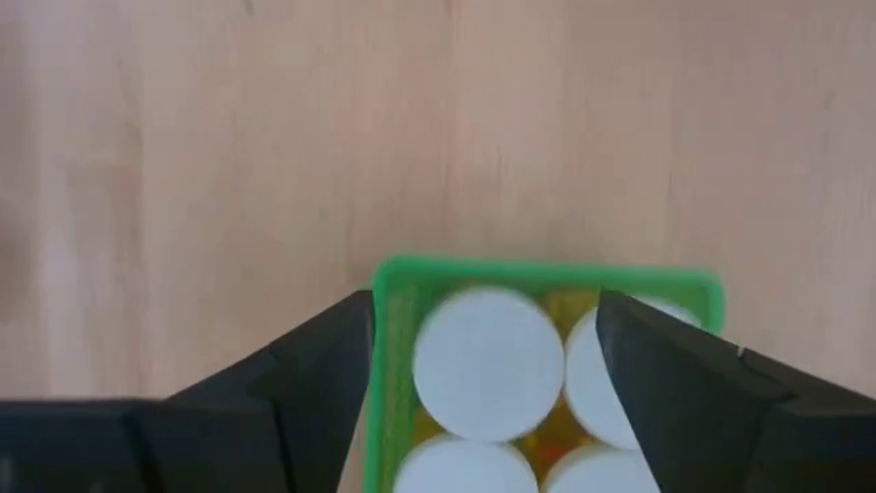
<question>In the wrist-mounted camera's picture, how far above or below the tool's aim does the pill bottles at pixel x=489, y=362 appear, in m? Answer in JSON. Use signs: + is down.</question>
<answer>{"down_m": 0.020}</answer>
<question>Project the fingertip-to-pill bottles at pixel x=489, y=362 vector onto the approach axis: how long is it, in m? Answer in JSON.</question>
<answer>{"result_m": 0.012}</answer>
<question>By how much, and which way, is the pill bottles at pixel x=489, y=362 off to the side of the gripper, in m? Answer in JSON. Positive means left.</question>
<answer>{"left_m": -0.004}</answer>
